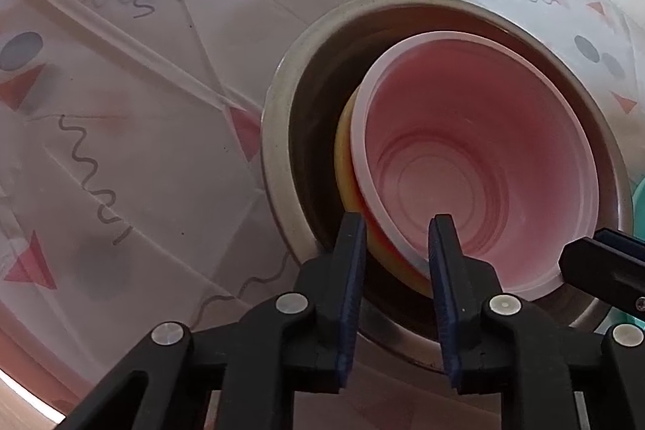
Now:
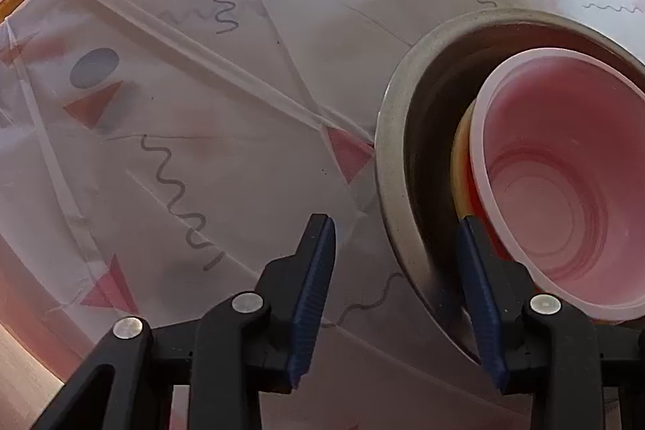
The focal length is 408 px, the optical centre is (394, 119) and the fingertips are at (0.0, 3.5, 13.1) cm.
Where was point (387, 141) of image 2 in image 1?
[274, 117]
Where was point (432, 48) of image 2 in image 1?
[326, 29]
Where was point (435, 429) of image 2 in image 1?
[339, 403]
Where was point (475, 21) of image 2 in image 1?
[373, 4]
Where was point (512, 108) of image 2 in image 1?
[407, 89]
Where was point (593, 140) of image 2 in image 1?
[490, 124]
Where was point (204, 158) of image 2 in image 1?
[115, 137]
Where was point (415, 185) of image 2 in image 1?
[305, 162]
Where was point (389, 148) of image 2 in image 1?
[274, 124]
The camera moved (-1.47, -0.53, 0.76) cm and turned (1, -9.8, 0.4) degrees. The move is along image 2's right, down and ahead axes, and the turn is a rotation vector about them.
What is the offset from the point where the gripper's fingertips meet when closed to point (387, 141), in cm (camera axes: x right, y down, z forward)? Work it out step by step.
Same point in image 1: (274, 117)
Lens distortion: too large to triangulate
Estimated depth ≈ 13.3 cm
Right of the camera = (x − centre x) × depth / focal length = (387 − 394) × 13.3 / 408 = -0.2 cm
Down from the camera = (y − centre y) × depth / focal length = (141 − 119) × 13.3 / 408 = 0.7 cm
From the fingertips = (right, down, depth) − fingertips = (-0.2, 0.7, 13.3) − (0.0, 3.5, 13.1) = (-0.2, -2.8, 0.2) cm
Would the fingertips close on that exact spot? no
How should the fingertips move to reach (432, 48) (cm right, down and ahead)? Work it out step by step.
Same point in image 1: (326, 29)
Lens distortion: small
With the camera's turn undone = (326, 29) rotated by (-1, 9.8, -0.4) degrees = (396, 38)
Shift in x = 396 − 432 = -36 px
Pixels from centre = 396 − 394 = 2 px
Depth = (focal length × move right − pixels from centre × move ahead) / shift = (408 × (-1.47) − 2 × 0.76) / (-36) = (-599.76 − 1.52) / (-36) = -601.28 / (-36) = 16.7 cm
Right of the camera = (x − centre x) × depth / focal length = (432 − 394) × 16.7 / 408 = 1.6 cm
Down from the camera = (y − centre y) × depth / focal length = (48 − 119) × 16.7 / 408 = -2.9 cm
From the fingertips = (right, down, depth) − fingertips = (1.6, -2.9, 16.7) − (0.0, 3.5, 13.1) = (1.6, -6.4, 3.6) cm
Would the fingertips close on that exact spot? no
